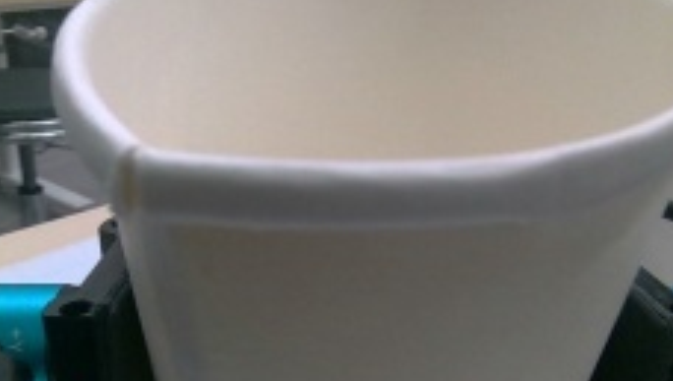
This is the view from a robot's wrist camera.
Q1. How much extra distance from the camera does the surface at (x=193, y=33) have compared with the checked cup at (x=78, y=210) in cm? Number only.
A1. Not visible

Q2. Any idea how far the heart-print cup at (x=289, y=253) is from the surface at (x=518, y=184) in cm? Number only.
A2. No heart-print cup visible

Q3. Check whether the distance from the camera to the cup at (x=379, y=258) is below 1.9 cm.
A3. No

